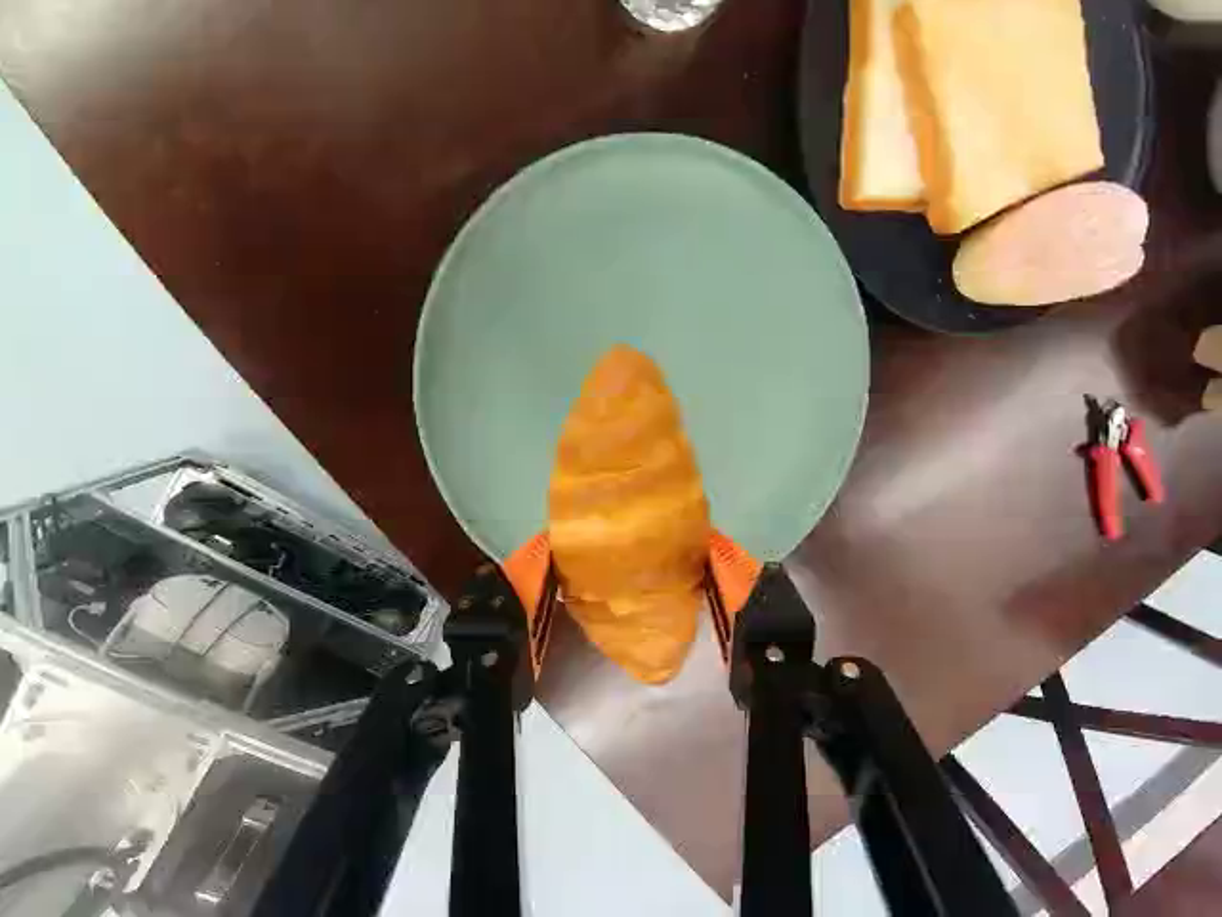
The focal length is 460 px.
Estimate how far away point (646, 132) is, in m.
0.24
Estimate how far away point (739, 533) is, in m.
0.29
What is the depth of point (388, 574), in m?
0.95
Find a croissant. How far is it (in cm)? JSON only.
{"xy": [631, 507], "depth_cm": 15.9}
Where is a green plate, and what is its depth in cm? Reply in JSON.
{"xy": [745, 287], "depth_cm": 26.2}
